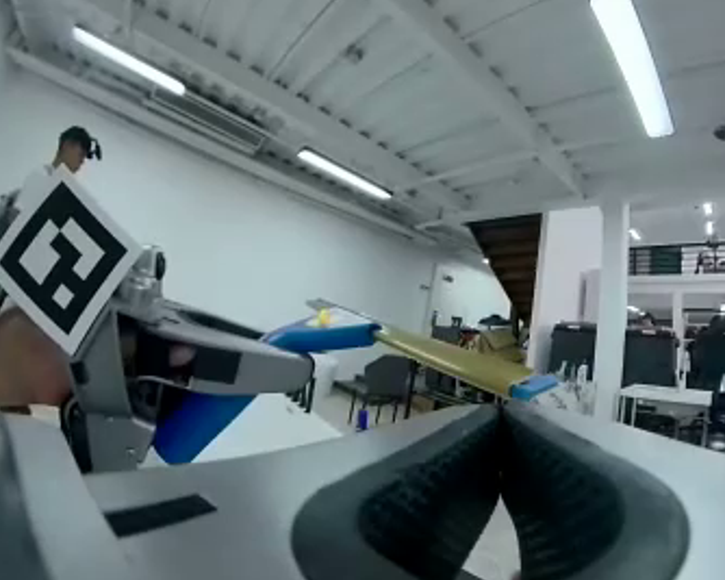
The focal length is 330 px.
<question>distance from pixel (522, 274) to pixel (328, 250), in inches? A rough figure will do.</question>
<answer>123 in</answer>
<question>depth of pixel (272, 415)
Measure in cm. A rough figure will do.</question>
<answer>184 cm</answer>
